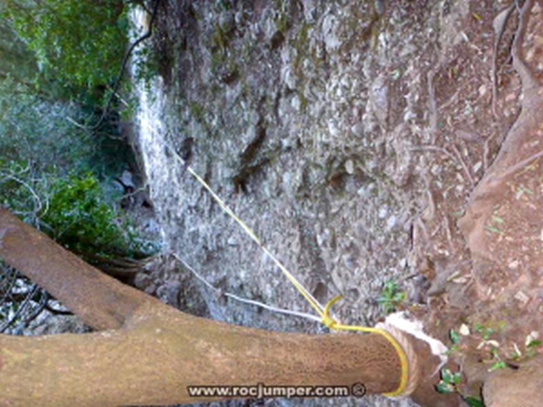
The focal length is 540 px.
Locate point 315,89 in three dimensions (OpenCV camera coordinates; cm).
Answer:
(26, -69, 323)

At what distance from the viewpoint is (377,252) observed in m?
2.88

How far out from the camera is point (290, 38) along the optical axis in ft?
11.2

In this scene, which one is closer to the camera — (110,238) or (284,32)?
(284,32)

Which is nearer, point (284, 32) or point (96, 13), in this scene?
point (284, 32)

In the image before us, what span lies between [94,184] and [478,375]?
472 cm

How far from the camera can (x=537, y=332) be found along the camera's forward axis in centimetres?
189

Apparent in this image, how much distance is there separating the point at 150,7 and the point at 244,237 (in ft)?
8.47

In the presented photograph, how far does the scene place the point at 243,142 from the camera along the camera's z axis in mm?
4141

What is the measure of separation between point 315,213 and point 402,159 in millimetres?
970

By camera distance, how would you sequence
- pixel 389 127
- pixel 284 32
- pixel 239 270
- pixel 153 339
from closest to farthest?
pixel 153 339 → pixel 389 127 → pixel 284 32 → pixel 239 270

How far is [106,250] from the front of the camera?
5750 mm

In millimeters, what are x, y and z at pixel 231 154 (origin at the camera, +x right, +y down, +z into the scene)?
(-328, -400, 4355)

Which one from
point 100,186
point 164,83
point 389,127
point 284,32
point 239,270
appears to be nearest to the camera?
point 389,127

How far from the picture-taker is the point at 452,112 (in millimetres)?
2332

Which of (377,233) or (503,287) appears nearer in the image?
(503,287)

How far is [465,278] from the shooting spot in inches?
86.5

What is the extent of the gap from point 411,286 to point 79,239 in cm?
380

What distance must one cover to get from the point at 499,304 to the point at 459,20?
3.94 ft

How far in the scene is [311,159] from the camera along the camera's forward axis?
336 cm

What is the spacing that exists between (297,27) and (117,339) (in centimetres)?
233

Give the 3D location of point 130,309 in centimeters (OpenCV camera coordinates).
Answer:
(-54, 41, 207)

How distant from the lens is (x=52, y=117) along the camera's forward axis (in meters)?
7.80
